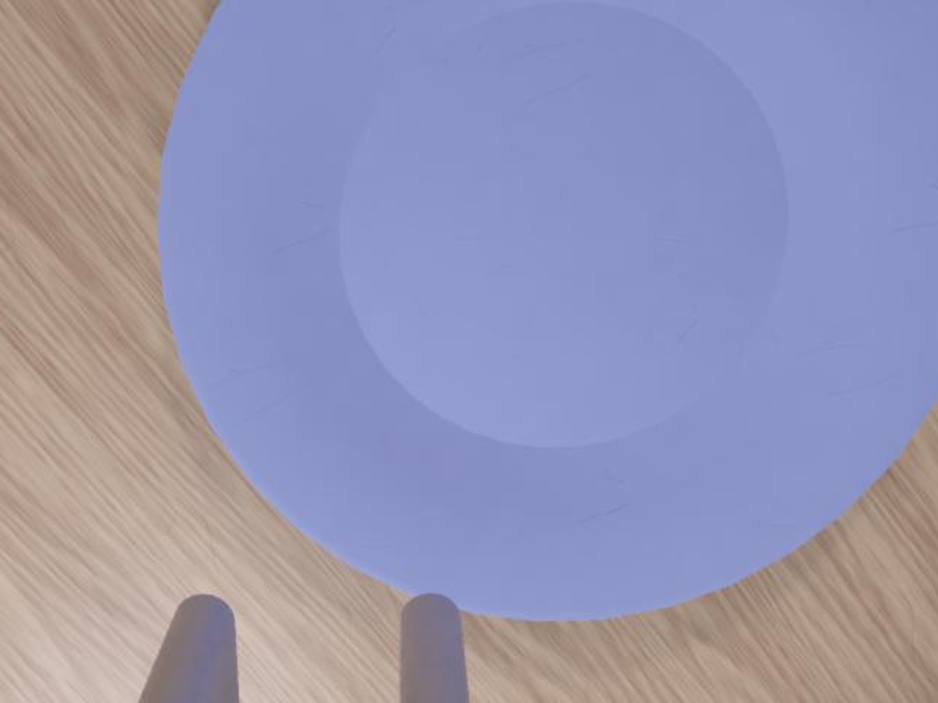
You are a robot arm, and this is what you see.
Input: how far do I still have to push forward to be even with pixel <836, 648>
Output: 20.5 cm
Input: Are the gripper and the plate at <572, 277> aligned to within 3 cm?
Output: no
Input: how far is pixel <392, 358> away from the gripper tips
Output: 20.0 cm
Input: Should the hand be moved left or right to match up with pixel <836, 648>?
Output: right
